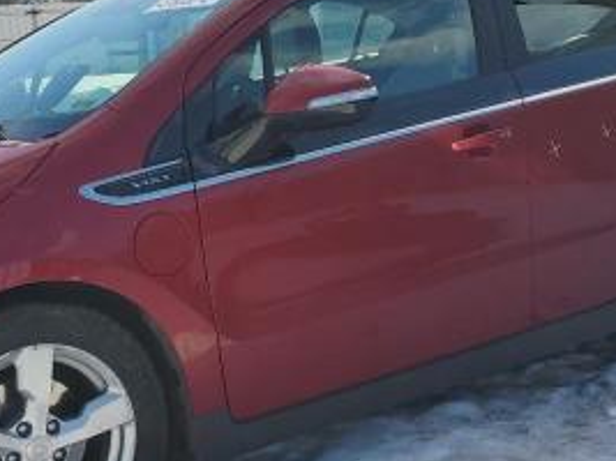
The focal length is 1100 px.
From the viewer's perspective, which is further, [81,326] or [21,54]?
[21,54]

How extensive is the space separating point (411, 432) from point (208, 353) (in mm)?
1006

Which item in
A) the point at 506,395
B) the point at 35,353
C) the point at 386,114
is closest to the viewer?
the point at 35,353

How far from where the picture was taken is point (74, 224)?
2783 millimetres

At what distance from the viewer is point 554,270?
3667 mm

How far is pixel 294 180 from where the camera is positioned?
3099 mm

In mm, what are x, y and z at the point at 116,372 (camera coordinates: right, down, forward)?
(-497, 368, 2831)

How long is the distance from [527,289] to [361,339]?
2.21 ft

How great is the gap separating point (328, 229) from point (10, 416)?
1.02m

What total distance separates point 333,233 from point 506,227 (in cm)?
66

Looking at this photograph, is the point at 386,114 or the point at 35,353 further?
the point at 386,114

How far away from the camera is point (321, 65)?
3152 millimetres

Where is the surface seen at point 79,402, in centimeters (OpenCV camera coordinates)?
(-60, 45, 286)

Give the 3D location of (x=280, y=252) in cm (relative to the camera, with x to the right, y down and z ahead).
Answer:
(-8, 6, 306)

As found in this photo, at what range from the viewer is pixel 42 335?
271cm

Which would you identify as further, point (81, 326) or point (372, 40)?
point (372, 40)

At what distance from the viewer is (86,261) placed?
2.77 metres

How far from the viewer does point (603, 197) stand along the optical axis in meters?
3.76

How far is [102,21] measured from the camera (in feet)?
12.4

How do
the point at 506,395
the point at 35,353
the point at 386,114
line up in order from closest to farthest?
the point at 35,353, the point at 386,114, the point at 506,395

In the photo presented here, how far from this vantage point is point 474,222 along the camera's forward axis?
344 cm

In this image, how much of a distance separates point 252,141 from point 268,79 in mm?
250

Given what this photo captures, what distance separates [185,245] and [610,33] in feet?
6.11
